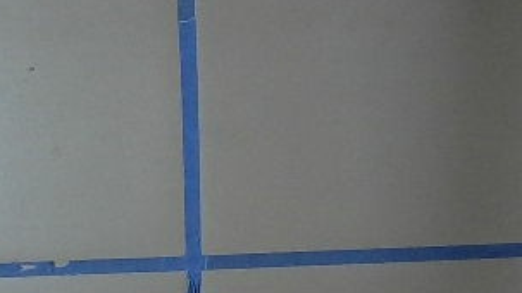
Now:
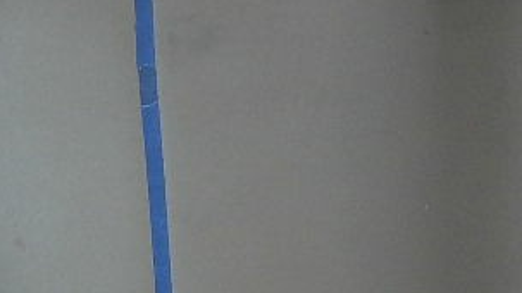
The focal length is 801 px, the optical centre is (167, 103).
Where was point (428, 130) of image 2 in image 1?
[455, 54]
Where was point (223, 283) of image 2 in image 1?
[249, 197]
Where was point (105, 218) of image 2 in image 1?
[139, 129]
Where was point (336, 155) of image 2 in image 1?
[365, 77]
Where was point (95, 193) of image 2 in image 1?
[130, 105]
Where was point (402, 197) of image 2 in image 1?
[427, 119]
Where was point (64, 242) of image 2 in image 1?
[99, 151]
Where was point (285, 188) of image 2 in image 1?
[314, 107]
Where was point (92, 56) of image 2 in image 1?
out of view
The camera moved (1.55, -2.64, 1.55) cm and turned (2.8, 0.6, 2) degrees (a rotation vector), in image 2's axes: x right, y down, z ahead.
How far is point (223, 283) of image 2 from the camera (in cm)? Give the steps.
Same point in image 1: (249, 197)
Lens distortion: small
Without the rotation = (249, 197) rotated by (-2.8, -0.6, -2) degrees = (245, 234)
Parallax in y = 234 - 283 = -49 px
Pixels from centre = 234 - 103 = 131 px
Depth = (focal length · move down - pixels from centre · move ahead) / parallax = (801 · (-2.64) - 131 · 1.55) / (-49) = (-2114.64 - 203.05) / (-49) = -2317.69 / (-49) = 47.3 cm
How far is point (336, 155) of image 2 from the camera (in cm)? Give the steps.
Same point in image 1: (365, 77)
Lens distortion: small
Without the rotation = (365, 77) rotated by (-2.8, -0.6, -2) degrees = (356, 109)
Parallax in y = 109 - 155 = -46 px
Pixels from centre = 109 - 103 = 6 px
Depth = (focal length · move down - pixels from centre · move ahead) / parallax = (801 · (-2.64) - 6 · 1.55) / (-46) = (-2114.64 - 9.3) / (-46) = -2123.94 / (-46) = 46.2 cm
